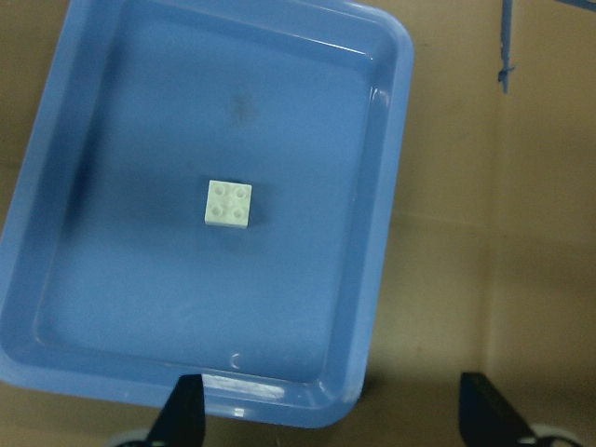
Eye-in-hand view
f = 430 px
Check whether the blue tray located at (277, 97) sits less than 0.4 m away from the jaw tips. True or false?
true
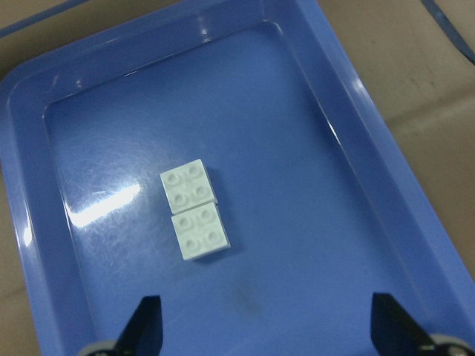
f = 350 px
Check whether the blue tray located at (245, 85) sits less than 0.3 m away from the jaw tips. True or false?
true
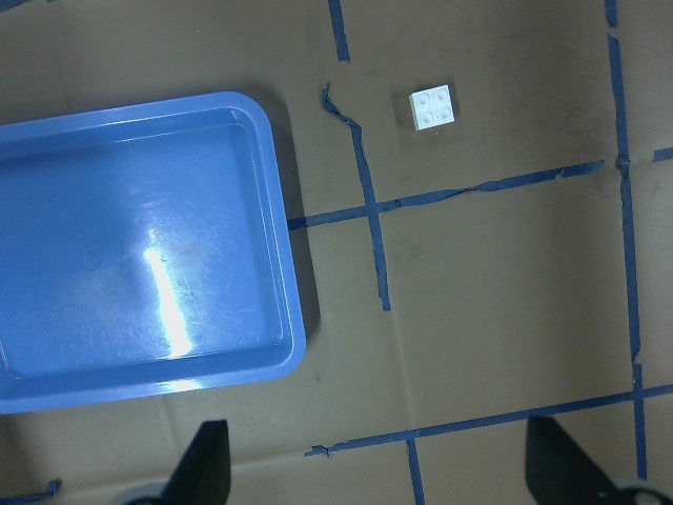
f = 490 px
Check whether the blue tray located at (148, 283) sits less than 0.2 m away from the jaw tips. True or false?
false
